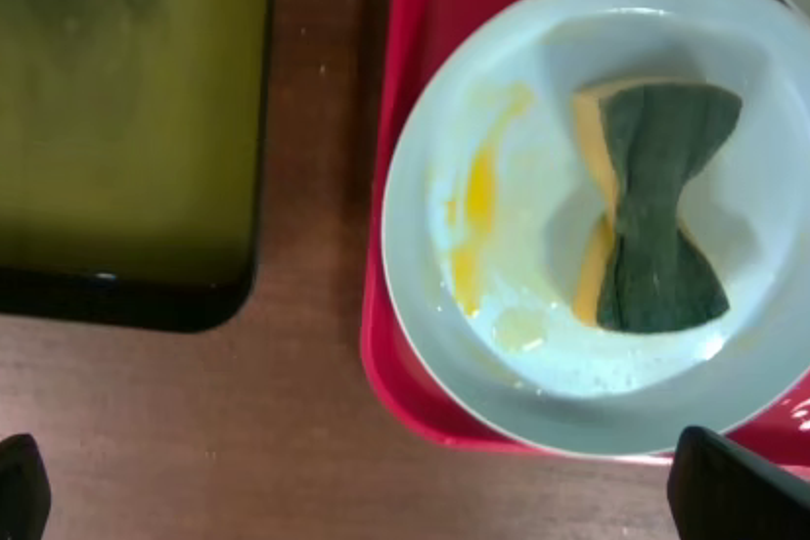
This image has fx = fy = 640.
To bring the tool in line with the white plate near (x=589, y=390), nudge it right.
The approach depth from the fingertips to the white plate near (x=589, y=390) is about 0.15 metres.
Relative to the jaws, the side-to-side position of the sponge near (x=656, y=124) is 0.10 metres right.
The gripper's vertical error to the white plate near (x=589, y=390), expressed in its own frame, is 0.10 metres down.
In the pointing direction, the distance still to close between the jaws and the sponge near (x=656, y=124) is 0.14 metres.
